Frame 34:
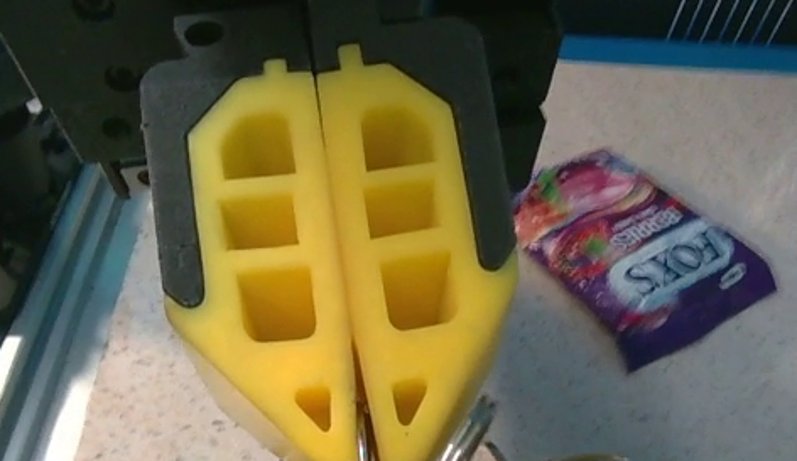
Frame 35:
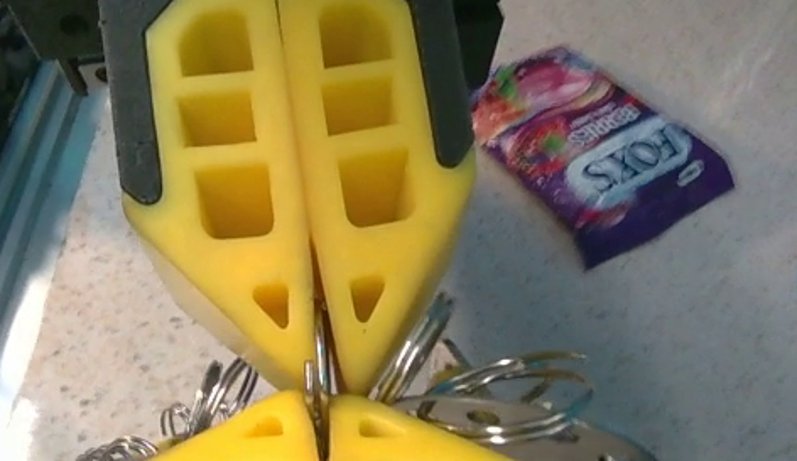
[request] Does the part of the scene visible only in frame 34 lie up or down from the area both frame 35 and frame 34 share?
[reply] up
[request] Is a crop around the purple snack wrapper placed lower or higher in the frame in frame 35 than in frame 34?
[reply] higher
